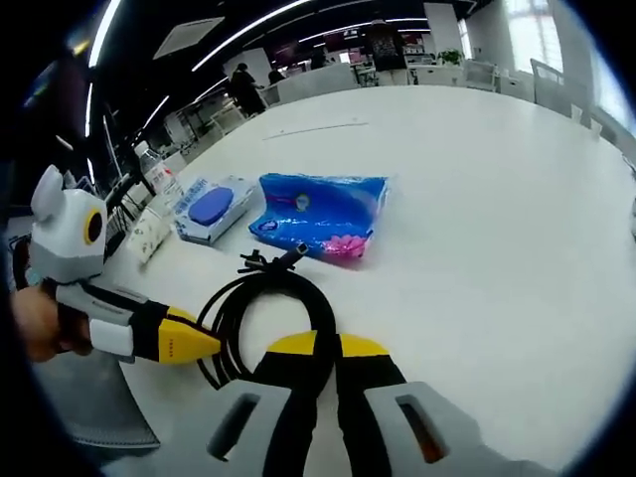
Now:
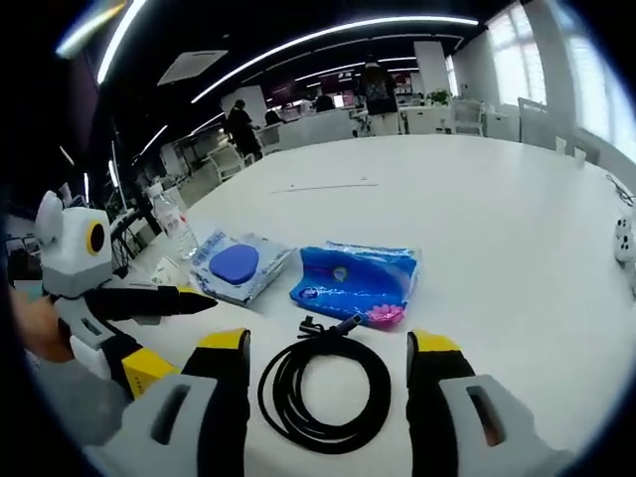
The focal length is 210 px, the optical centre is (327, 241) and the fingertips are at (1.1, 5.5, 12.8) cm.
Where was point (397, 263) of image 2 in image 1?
[363, 185]
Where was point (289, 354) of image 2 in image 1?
[233, 290]
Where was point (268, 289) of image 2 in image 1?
[234, 226]
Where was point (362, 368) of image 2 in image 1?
[307, 311]
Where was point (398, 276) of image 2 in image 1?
[364, 200]
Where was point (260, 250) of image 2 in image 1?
[235, 191]
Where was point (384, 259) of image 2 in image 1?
[348, 182]
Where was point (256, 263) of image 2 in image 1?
[229, 203]
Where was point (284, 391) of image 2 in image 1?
[220, 332]
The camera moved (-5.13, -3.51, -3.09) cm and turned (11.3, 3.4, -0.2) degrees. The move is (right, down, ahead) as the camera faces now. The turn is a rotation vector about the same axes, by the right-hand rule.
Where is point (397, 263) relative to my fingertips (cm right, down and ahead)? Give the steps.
Same point in image 1: (363, 185)
Lens distortion: small
With the camera's turn undone = (363, 185) rotated by (-11.3, -3.4, 0.2) degrees = (349, 228)
Shift in x = 349 - 397 = -48 px
Pixels from centre = 349 - 327 = 22 px
Depth = (focal length · move right - pixels from centre · move ahead) / shift = (210 · (-5.13) - 22 · (-3.09)) / (-48) = (-1077.3 - (-67.98)) / (-48) = -1009.32 / (-48) = 21.0 cm
Right of the camera ≈ 7.3 cm
Down from the camera ≈ 2.3 cm
From the fingertips = (right, down, depth) - fingertips = (7.3, 2.3, 21.0) - (1.1, 5.5, 12.8) = (6.2, -3.2, 8.2) cm
Would closing now pinch that exact spot? no
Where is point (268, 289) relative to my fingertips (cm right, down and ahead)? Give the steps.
Same point in image 1: (234, 226)
Lens distortion: too large to triangulate
Depth ≈ 26.2 cm
Right of the camera ≈ -7.8 cm
Down from the camera ≈ 6.3 cm
From the fingertips = (right, down, depth) - fingertips = (-7.8, 6.3, 26.2) - (1.1, 5.5, 12.8) = (-8.9, 0.8, 13.4) cm
Would closing now pinch that exact spot? no
